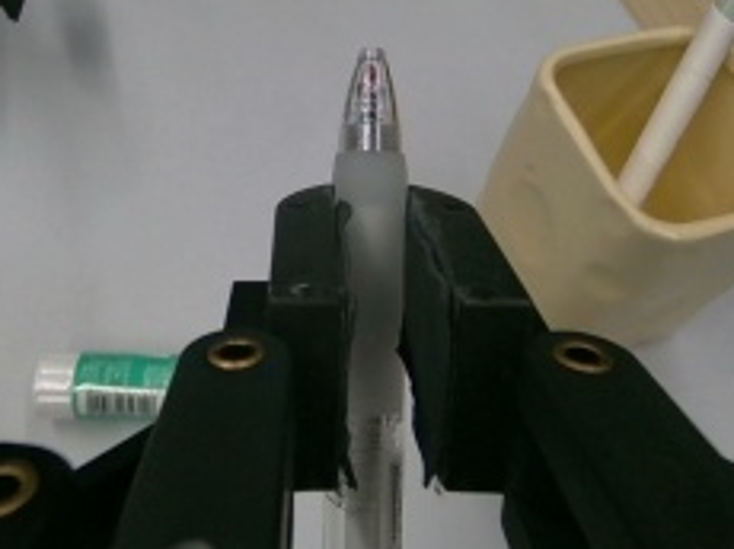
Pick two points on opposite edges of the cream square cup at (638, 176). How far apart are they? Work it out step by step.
Actual size: about 10.5 cm
Edge pixels: (544, 62), (728, 286)
Apparent size = sqrt((728 - 544)^2 + (286 - 62)^2) = 290 px
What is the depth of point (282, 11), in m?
0.411
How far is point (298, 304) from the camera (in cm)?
7.2
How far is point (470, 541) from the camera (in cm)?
25.0
